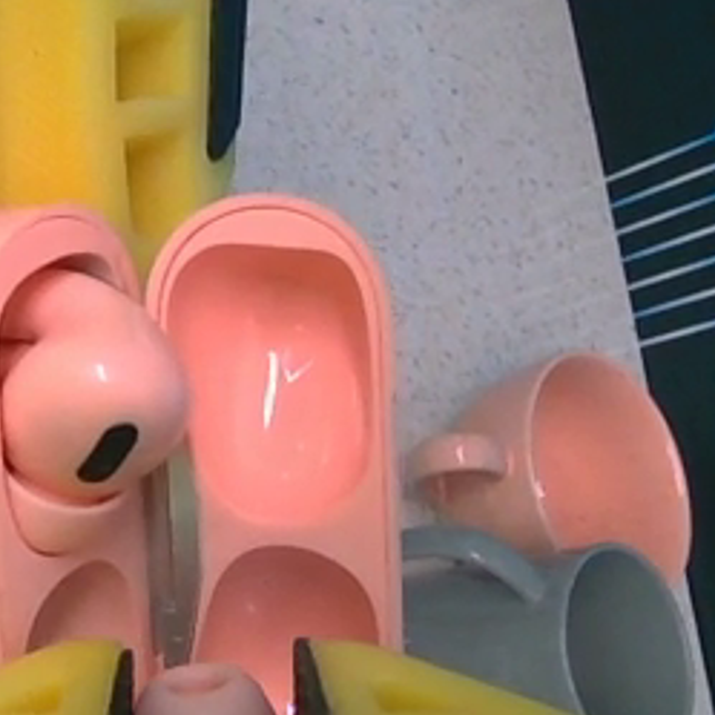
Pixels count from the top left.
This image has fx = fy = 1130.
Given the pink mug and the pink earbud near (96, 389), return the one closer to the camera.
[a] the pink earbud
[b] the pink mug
a
